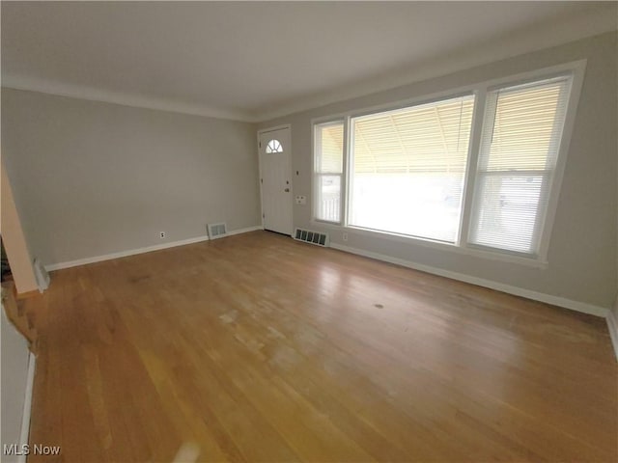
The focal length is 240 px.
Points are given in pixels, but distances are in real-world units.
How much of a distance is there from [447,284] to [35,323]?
398 centimetres

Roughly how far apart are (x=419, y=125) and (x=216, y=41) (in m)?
2.31

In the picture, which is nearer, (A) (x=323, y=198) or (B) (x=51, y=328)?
(B) (x=51, y=328)

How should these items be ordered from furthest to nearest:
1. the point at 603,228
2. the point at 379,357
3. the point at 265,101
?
the point at 265,101, the point at 603,228, the point at 379,357

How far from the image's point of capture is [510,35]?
2135 mm

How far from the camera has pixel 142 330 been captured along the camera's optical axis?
2002 mm

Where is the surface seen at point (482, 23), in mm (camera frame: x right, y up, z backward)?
(1394, 1673, -1964)

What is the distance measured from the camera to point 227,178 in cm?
480

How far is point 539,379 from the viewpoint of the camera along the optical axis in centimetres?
152

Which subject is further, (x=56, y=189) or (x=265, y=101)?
(x=265, y=101)

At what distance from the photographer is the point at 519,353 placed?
1.73 metres

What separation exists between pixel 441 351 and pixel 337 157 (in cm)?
295

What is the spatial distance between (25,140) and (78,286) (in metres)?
1.87

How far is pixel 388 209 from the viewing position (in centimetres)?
343

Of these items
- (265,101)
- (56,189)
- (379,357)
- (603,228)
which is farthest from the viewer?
(265,101)

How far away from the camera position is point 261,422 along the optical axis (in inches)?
49.9

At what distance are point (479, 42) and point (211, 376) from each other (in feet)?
11.6

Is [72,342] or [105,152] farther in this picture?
[105,152]

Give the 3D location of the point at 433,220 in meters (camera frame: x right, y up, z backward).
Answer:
(1.54, 0.14, -3.03)

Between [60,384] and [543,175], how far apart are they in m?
4.00

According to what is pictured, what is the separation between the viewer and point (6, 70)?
2.60 meters

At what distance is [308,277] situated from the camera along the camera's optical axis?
300 cm

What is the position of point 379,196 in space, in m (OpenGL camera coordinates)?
(1.01, 0.50, -3.48)
